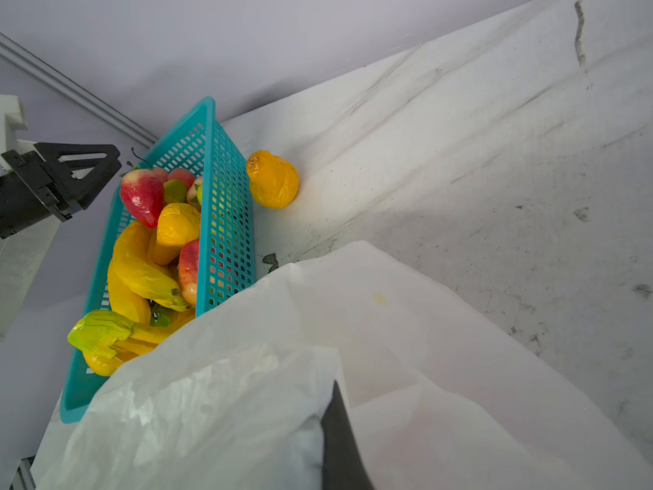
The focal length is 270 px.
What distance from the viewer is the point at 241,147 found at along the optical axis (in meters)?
0.483

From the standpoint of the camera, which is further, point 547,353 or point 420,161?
point 420,161

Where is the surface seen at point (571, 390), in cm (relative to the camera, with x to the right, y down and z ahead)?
(15.5, 8.6, 18.3)

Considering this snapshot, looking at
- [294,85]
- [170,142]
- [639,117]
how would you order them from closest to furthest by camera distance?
[639,117]
[170,142]
[294,85]

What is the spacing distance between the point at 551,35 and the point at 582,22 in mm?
21

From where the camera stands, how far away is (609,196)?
0.201 m

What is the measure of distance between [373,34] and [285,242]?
0.283 meters

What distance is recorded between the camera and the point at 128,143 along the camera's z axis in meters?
0.697

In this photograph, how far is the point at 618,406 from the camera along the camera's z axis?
6.69 inches

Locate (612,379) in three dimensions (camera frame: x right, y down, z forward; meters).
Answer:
(0.172, 0.075, 0.174)

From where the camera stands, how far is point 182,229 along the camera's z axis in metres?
0.348

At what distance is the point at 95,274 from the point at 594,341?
554 mm

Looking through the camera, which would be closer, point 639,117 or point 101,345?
point 639,117

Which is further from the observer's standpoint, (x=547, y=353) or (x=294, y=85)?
(x=294, y=85)

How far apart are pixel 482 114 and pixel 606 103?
3.33 inches

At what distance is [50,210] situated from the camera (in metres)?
0.303

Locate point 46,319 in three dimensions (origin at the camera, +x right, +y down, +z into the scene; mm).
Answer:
(-614, 153, 582)

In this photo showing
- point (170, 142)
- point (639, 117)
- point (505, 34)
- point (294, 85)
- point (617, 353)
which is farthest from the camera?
point (294, 85)

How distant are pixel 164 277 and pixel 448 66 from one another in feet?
1.273

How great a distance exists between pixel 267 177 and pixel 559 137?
27.5cm

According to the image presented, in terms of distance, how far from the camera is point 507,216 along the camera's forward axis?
23.0 cm

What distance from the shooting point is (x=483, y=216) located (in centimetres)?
23.9

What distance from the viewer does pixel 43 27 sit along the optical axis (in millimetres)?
456
